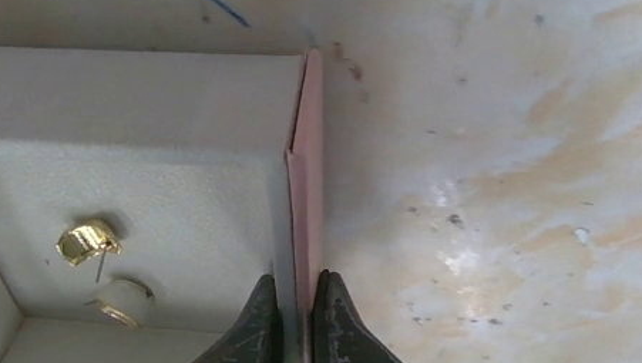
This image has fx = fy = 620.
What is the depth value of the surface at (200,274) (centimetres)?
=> The camera is 15.4 centimetres from the surface at (200,274).
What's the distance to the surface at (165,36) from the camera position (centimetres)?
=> It's 12.1 centimetres away.
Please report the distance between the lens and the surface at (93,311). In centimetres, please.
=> Estimated at 16.9 centimetres.
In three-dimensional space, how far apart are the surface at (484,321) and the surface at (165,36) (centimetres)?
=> approx 11.4 centimetres
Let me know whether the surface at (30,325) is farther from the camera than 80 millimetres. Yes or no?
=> Yes.
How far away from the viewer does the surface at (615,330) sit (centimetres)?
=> Its depth is about 16.9 centimetres.
